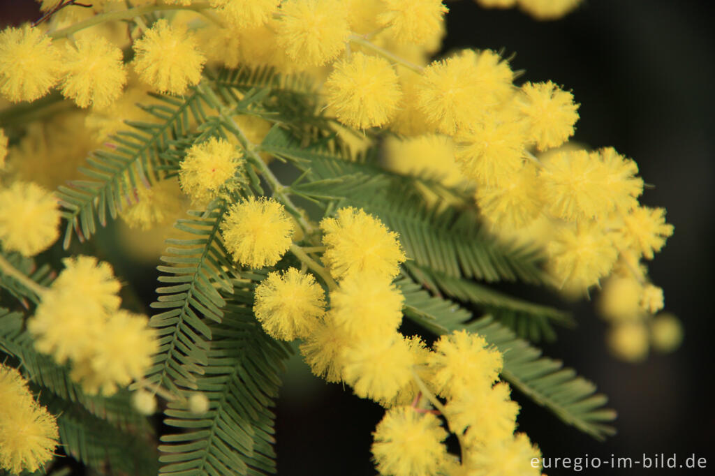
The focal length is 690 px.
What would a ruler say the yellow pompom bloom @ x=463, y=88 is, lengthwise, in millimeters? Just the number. 11
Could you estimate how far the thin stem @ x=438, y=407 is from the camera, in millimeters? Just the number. 73
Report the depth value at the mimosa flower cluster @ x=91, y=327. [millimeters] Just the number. 62
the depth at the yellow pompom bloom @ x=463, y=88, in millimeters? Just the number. 79
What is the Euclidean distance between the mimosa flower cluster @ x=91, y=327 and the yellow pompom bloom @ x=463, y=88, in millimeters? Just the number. 47
